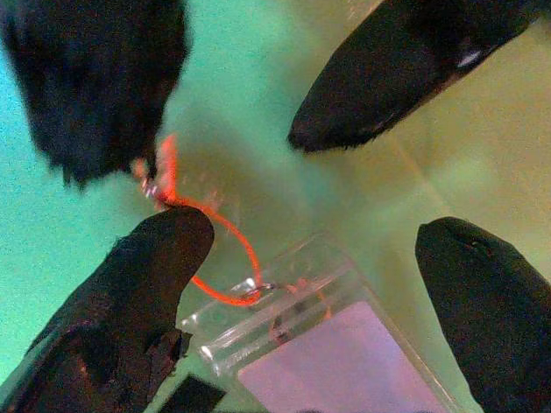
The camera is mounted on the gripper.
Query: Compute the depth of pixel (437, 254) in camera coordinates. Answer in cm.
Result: 9.2cm.
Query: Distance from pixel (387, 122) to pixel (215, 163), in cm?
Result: 5.8cm.
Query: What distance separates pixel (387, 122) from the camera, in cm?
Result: 9.5cm.
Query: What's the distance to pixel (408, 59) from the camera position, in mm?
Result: 79mm.
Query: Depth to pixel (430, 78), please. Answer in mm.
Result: 78mm.
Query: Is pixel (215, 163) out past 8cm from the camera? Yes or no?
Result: Yes.
